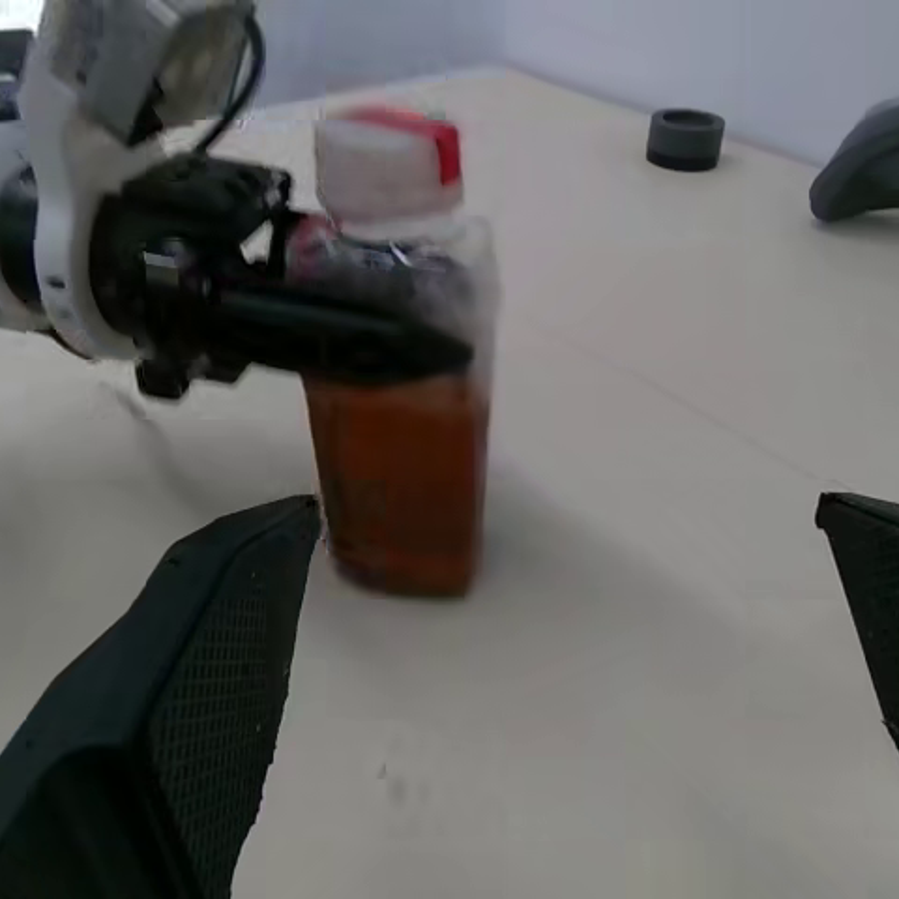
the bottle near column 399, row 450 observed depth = 9in
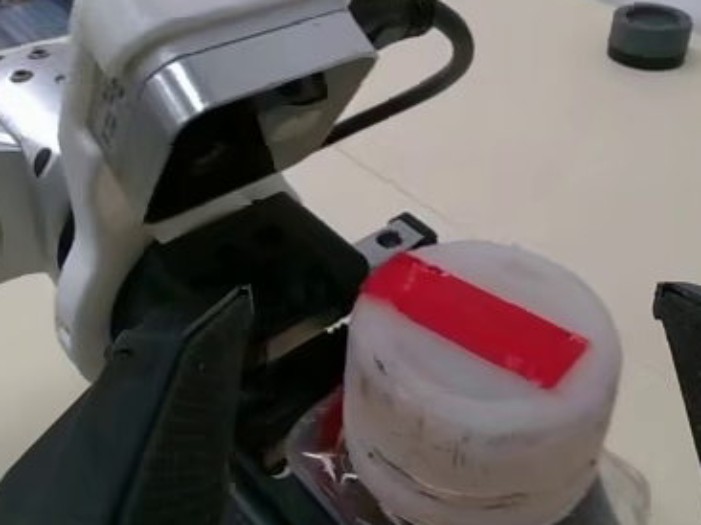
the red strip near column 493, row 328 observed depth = 4in
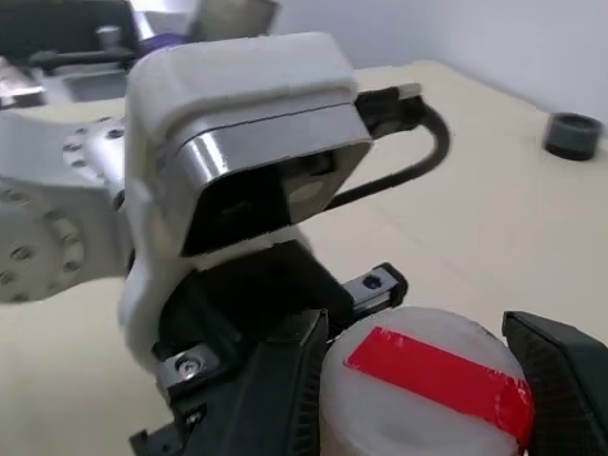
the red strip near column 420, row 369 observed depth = 3in
